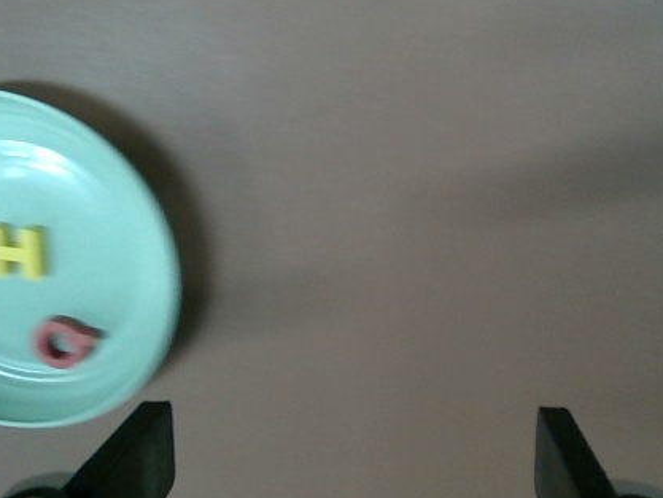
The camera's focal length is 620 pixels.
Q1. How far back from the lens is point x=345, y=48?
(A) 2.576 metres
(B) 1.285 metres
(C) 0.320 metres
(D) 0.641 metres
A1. C

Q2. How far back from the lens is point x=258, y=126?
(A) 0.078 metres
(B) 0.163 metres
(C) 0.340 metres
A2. C

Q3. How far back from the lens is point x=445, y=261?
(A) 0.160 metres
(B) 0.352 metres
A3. B

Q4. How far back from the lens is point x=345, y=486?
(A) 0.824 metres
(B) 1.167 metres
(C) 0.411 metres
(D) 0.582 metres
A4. C

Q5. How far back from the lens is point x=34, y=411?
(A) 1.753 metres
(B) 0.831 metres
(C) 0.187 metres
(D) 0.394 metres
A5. D

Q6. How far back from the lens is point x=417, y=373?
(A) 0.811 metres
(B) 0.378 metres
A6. B

